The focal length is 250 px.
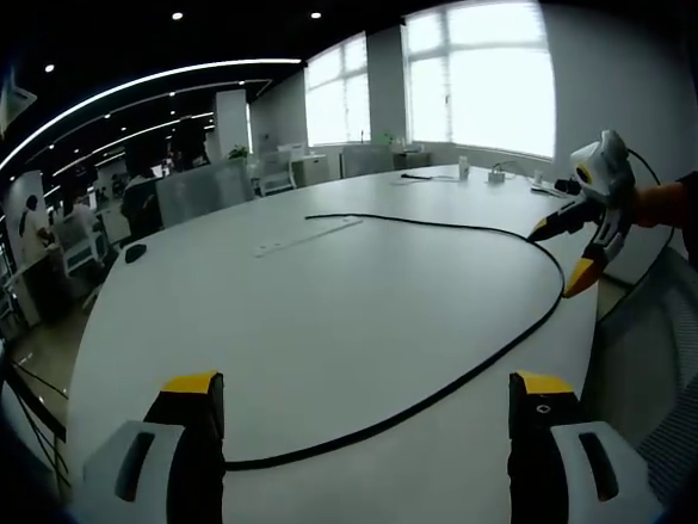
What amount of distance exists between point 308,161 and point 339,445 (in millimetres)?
3872

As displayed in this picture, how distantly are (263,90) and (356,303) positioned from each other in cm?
707.4

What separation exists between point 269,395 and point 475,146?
2.742 meters

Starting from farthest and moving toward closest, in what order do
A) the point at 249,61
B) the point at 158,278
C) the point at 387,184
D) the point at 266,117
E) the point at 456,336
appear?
the point at 266,117
the point at 249,61
the point at 387,184
the point at 158,278
the point at 456,336

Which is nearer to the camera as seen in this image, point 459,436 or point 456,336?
point 459,436

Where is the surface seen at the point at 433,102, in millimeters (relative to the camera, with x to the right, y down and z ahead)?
(946, -1855, 2368)

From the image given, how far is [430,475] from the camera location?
134mm

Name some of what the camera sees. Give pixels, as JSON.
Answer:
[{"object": "curved light strip", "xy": [135, 82]}]

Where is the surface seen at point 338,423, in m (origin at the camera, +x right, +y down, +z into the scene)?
(-0.012, 0.142, 0.190)

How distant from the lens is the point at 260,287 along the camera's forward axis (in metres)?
0.404

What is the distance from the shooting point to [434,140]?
2578 millimetres

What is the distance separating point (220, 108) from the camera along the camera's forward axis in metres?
4.804

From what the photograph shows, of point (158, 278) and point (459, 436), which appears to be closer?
point (459, 436)

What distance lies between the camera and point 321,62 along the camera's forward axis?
351.2 cm

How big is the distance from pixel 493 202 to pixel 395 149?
227.9 centimetres

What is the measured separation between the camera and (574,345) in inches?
8.20

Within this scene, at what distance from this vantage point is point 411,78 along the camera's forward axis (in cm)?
244.0

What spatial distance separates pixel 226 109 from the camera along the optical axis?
192.85 inches
